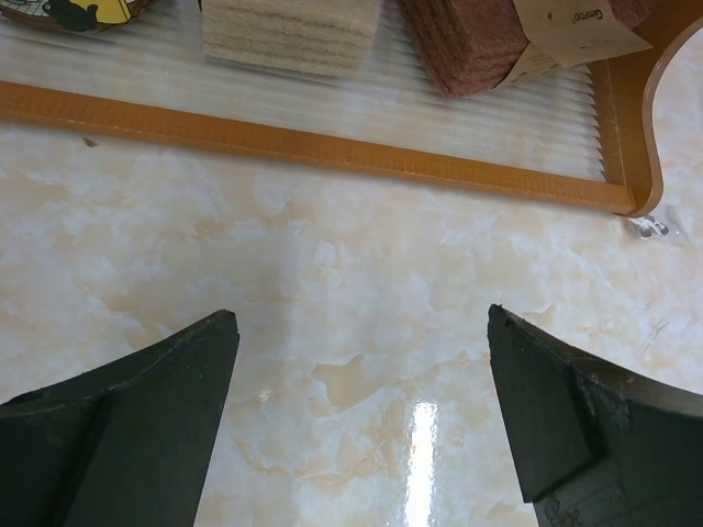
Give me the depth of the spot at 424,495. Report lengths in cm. Roughly 25.1 centimeters from the viewpoint.
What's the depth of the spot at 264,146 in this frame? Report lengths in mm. Close to 257 millimeters.
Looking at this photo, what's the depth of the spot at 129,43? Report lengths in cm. Its depth is about 27.1 centimeters.
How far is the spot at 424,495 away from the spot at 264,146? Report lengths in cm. Around 22.8 centimeters.
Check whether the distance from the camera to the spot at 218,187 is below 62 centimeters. Yes.
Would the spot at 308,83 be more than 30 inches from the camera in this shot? No.
